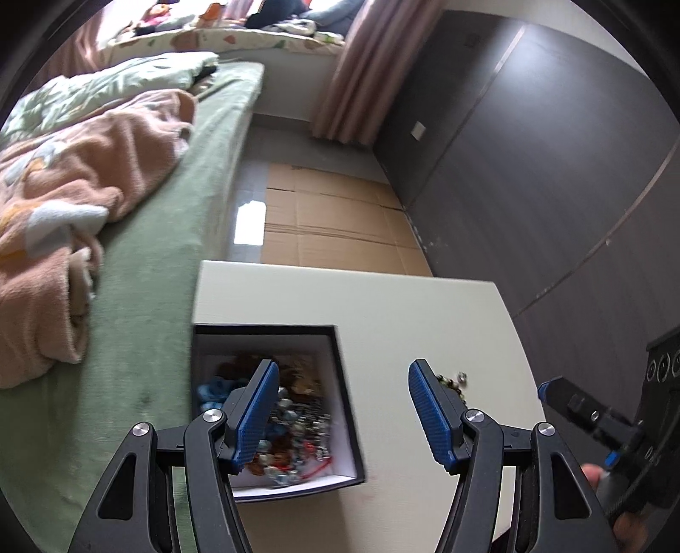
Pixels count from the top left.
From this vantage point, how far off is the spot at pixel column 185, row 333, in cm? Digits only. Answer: 20.3
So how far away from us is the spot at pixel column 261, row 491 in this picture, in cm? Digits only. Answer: 12.9
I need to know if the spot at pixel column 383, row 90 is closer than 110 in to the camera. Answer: yes
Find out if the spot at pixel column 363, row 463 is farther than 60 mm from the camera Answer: yes
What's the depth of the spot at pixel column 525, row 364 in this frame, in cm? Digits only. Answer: 31.9
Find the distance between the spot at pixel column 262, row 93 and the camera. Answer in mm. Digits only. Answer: 1145
